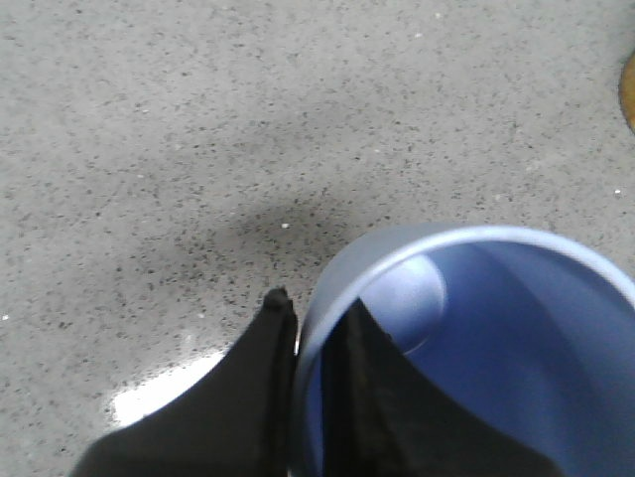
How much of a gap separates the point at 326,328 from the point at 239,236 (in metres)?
0.189

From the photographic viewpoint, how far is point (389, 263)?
3.93 inches

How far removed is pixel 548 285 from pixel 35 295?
256 millimetres

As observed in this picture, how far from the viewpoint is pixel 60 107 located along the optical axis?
0.281 m

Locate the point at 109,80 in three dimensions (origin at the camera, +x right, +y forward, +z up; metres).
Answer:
(-0.121, 0.285, 0.079)

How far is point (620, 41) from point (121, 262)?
342mm

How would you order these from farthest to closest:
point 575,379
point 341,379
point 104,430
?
point 104,430, point 575,379, point 341,379

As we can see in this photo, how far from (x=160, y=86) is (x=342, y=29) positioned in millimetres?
116

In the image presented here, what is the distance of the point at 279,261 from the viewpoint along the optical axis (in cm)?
28.2

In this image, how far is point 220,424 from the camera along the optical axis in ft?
0.212

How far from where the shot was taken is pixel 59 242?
0.892 ft

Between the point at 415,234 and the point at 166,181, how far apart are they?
20.3cm

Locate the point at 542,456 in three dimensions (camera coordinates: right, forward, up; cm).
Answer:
(2.8, 6.2, -3.0)

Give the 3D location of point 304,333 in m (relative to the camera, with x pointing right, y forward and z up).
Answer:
(-0.003, 0.111, -0.027)

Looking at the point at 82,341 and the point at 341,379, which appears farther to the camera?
the point at 82,341

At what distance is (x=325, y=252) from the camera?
0.285 m

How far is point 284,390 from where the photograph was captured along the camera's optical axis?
89mm

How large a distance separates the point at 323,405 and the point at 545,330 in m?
0.069

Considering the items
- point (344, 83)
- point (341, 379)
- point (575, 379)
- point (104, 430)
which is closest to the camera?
point (341, 379)

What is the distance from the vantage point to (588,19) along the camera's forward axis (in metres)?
0.320

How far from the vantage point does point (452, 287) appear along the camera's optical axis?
188mm

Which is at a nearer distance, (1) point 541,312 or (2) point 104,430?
(1) point 541,312

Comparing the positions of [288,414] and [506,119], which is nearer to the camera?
[288,414]
